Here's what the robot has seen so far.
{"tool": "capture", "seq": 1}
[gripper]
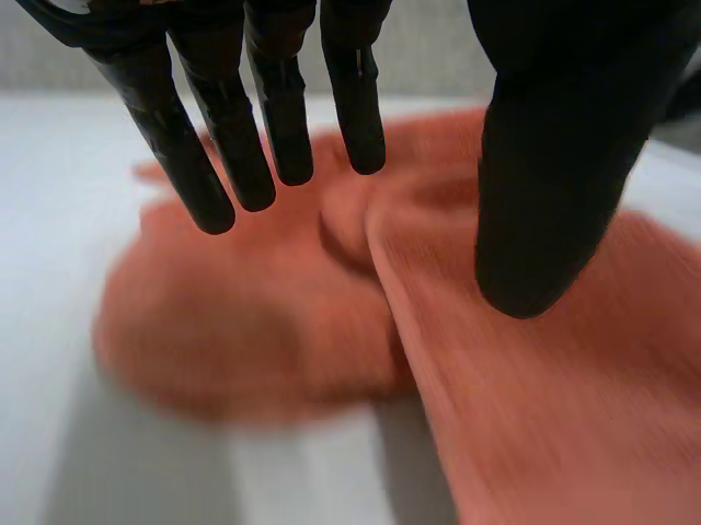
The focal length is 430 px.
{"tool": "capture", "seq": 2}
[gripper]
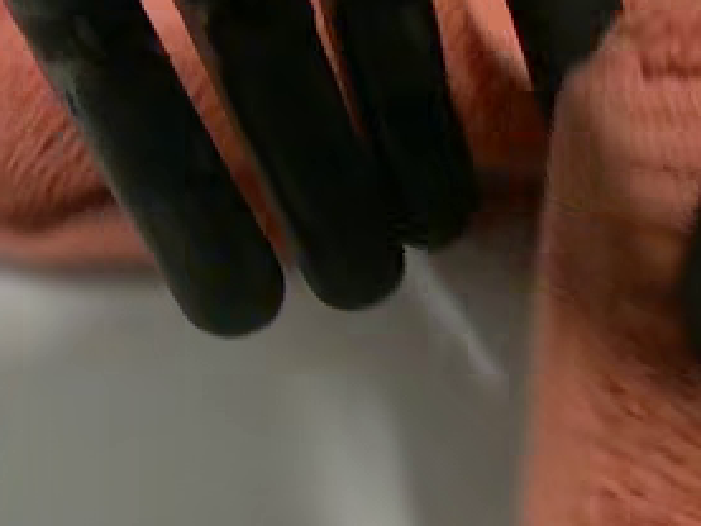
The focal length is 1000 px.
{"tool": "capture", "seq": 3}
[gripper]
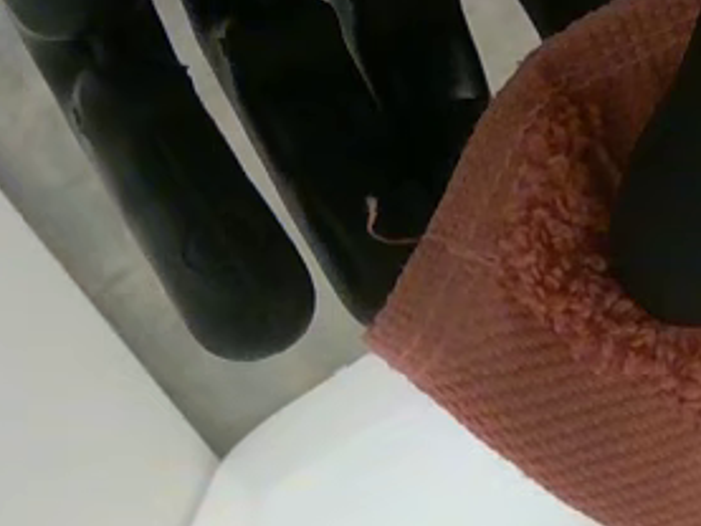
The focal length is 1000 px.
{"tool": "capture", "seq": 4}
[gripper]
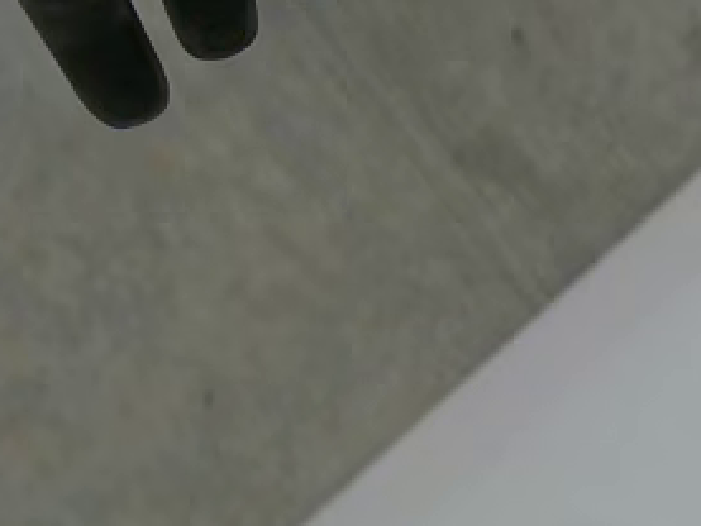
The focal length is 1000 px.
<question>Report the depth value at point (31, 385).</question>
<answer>61.1 centimeters</answer>
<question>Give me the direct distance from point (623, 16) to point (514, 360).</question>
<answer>26.2 centimeters</answer>
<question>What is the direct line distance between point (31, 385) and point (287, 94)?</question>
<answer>23.2 centimeters</answer>
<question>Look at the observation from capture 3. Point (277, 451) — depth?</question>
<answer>62.7 centimeters</answer>
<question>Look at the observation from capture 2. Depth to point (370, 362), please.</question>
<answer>17.1 centimeters</answer>
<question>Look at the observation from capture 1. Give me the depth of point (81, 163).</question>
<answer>41.1 centimeters</answer>
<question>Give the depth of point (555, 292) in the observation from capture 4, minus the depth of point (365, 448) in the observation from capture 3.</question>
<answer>14.7 centimeters</answer>
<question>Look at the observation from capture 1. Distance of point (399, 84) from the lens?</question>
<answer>81.9 centimeters</answer>
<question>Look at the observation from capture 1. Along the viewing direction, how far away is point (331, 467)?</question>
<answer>17.4 centimeters</answer>
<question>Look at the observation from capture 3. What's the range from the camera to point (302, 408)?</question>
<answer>68.4 centimeters</answer>
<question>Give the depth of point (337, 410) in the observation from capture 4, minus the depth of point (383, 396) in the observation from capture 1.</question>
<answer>43.7 centimeters</answer>
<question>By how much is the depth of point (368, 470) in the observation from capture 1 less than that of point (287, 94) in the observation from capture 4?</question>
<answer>46.8 centimeters</answer>
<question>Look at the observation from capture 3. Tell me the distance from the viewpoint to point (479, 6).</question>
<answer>64.6 centimeters</answer>
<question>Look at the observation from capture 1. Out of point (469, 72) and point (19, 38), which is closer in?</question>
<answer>Point (19, 38)</answer>
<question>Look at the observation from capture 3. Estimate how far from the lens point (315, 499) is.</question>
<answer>50.8 centimeters</answer>
